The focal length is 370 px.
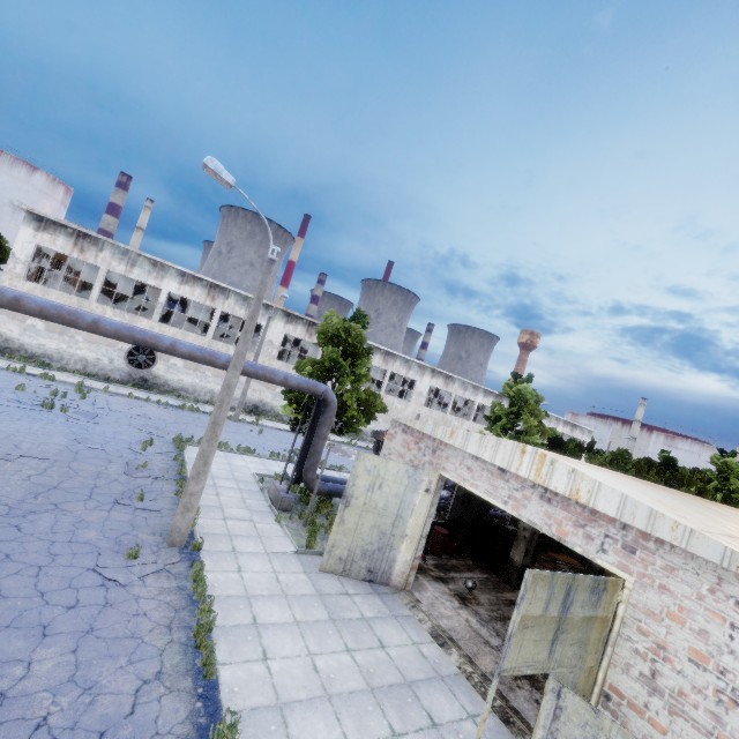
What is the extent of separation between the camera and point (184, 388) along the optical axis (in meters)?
30.4

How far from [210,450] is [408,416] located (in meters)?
32.7

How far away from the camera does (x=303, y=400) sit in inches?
686

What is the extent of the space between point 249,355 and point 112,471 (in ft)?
64.5

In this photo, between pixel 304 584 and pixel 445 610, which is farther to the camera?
pixel 445 610

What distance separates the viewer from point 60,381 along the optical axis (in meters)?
23.5

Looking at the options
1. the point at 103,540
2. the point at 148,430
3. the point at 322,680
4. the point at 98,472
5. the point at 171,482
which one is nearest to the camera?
the point at 322,680

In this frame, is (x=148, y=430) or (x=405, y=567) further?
(x=148, y=430)

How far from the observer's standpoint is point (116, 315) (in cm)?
2761

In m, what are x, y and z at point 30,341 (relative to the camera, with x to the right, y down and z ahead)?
(-23.36, -1.95, 25.47)

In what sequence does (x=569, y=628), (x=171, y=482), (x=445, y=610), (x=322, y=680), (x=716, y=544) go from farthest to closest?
(x=171, y=482), (x=445, y=610), (x=322, y=680), (x=569, y=628), (x=716, y=544)

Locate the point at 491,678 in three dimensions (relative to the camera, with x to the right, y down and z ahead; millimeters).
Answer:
(2977, 7550, 9031)

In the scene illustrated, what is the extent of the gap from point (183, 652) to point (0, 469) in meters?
9.17

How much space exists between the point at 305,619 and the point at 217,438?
5218 mm

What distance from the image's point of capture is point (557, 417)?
54969 mm

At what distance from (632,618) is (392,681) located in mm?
5045

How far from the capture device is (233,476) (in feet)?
56.0

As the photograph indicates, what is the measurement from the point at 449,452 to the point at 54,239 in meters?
30.1

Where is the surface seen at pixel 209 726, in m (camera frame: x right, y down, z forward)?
(-2.57, 5.74, 5.93)

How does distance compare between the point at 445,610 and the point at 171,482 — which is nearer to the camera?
the point at 445,610

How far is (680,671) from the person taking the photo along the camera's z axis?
6137mm

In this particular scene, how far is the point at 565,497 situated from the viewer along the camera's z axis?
8469mm

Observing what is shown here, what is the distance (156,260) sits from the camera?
28.2m
